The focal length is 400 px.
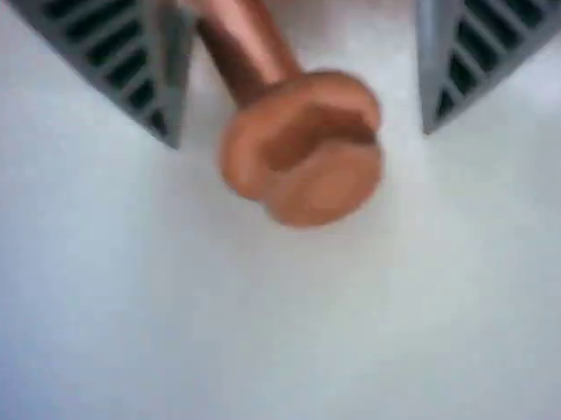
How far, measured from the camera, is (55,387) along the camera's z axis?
0.531 ft

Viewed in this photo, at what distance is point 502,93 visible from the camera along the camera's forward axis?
4.94 inches

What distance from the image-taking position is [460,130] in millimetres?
130

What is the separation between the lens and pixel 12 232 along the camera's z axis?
0.135 m

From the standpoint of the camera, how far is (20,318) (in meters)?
0.146

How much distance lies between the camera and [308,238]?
14.0 cm

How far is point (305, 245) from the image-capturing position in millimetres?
141

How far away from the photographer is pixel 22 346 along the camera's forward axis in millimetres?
151

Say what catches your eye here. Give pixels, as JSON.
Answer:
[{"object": "copper bolt", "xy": [296, 166]}]
